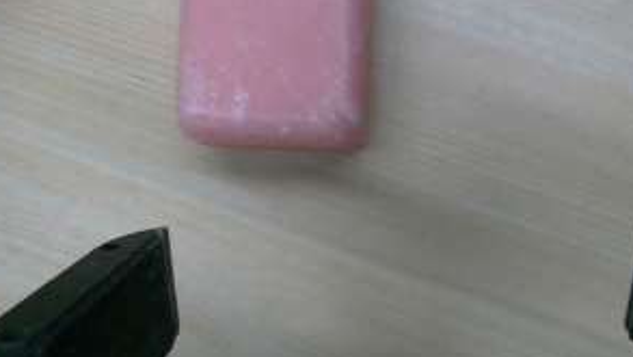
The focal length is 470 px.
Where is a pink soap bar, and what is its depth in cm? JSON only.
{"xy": [275, 7], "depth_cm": 12.5}
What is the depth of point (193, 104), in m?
0.127
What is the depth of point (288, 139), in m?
0.129
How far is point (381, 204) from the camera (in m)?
0.156
